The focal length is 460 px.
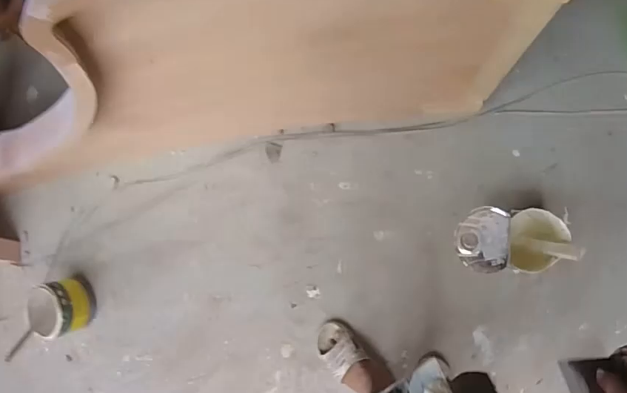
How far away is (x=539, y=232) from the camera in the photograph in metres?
0.993

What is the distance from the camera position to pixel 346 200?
4.007 ft

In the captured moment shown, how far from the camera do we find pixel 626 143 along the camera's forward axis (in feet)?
3.642

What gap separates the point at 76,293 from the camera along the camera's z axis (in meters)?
1.306

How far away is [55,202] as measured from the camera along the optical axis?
1322mm

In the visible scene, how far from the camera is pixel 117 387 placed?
4.157 feet

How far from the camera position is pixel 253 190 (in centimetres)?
126.2

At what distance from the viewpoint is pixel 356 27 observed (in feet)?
2.506

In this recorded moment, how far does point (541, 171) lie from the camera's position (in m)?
1.160
